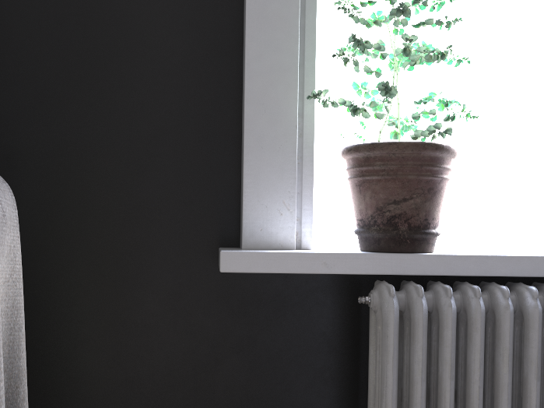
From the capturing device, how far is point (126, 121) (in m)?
2.40

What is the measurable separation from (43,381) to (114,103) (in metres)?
1.01

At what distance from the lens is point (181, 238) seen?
2.41 m

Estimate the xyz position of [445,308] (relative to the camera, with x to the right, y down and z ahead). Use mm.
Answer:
(520, 316, 2100)

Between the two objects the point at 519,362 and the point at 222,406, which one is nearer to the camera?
the point at 519,362

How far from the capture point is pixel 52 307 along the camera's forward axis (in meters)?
2.36

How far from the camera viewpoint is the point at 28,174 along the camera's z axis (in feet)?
7.76

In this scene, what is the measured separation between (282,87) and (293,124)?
0.41ft

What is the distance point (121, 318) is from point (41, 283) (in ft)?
0.99

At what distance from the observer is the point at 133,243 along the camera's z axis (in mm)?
2390

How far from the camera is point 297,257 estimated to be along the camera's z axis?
7.03 feet

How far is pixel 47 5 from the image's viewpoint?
239 centimetres

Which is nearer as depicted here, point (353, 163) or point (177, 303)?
point (353, 163)

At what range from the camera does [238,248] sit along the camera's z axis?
233 centimetres

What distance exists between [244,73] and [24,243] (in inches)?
37.8

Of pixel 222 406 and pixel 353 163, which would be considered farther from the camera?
pixel 222 406

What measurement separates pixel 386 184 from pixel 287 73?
1.65 feet

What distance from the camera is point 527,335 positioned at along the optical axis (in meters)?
2.13

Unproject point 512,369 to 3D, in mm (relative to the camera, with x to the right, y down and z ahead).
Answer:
(762, 526, 2221)

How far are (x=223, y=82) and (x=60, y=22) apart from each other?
23.8 inches

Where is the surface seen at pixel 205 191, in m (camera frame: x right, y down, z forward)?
(-0.23, -0.04, 2.42)
